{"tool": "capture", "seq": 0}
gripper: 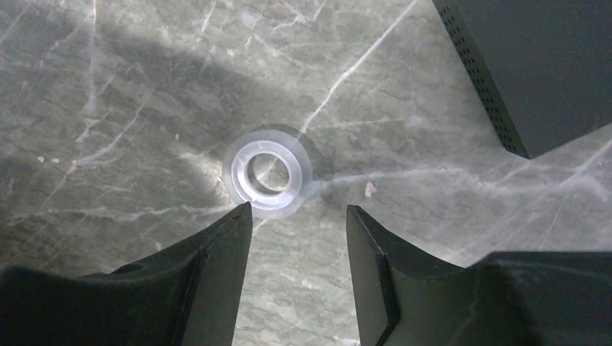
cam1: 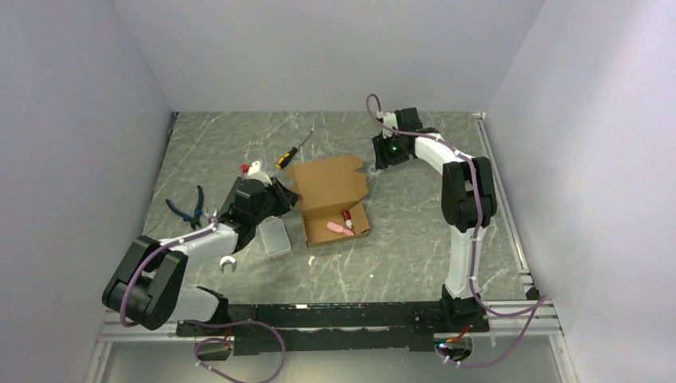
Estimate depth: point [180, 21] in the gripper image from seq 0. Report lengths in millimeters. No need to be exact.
165
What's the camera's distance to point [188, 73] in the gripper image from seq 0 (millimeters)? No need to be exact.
171
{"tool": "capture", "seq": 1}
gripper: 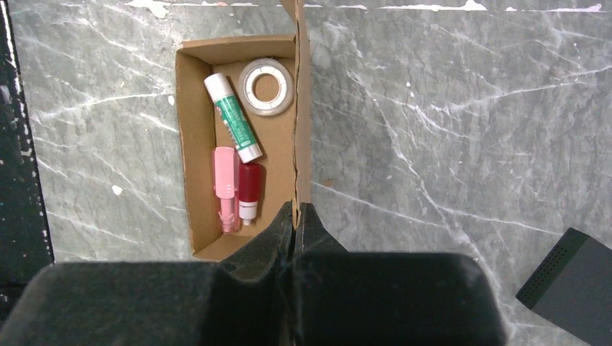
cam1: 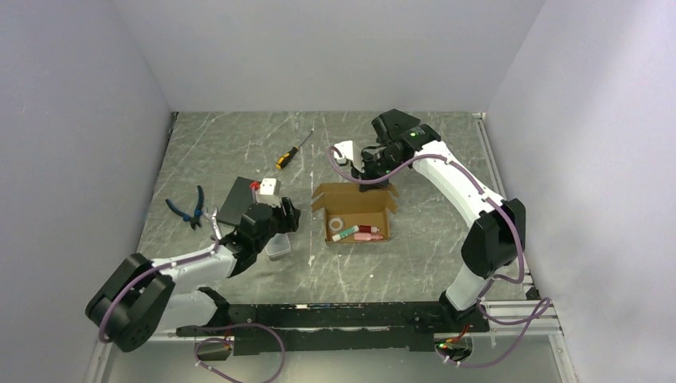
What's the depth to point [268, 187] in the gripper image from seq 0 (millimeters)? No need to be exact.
181
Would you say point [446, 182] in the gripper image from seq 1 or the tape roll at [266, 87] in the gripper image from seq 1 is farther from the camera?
point [446, 182] in the gripper image from seq 1
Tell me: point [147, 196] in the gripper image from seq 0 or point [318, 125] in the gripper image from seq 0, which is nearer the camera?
point [318, 125] in the gripper image from seq 0
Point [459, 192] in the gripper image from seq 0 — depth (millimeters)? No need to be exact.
167
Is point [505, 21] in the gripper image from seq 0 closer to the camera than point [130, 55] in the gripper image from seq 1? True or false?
true
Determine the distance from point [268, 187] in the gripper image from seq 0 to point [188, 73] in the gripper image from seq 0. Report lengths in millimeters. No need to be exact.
77
